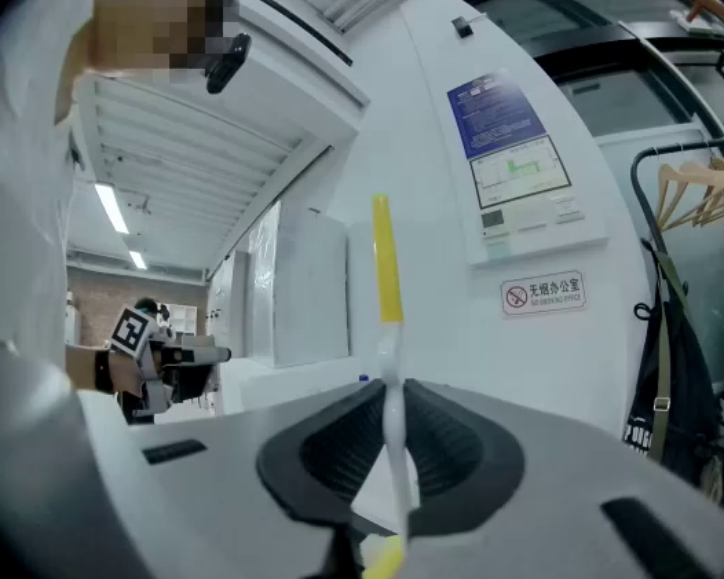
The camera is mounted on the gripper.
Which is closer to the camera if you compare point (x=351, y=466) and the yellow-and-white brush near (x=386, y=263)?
Point (x=351, y=466)
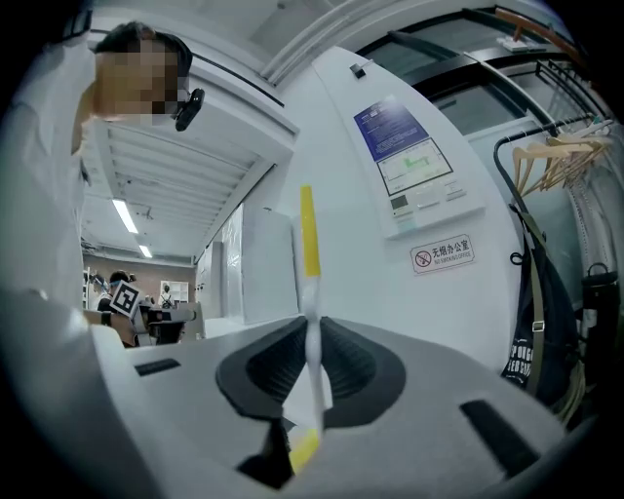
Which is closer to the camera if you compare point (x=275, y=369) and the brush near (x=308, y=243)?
Point (x=275, y=369)
